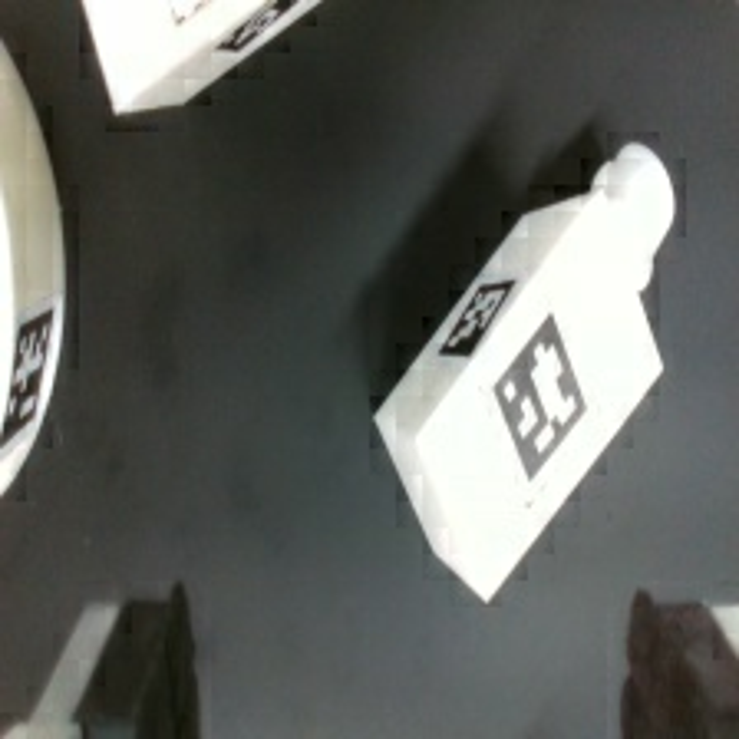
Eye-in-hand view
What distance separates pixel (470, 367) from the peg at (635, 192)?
around 2.6 in
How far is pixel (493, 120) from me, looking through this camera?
around 6.6 in
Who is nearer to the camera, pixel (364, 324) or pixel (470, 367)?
pixel (470, 367)
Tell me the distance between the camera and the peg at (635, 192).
around 6.4 in
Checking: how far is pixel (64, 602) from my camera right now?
around 6.6 in
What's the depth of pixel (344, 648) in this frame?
around 7.1 in
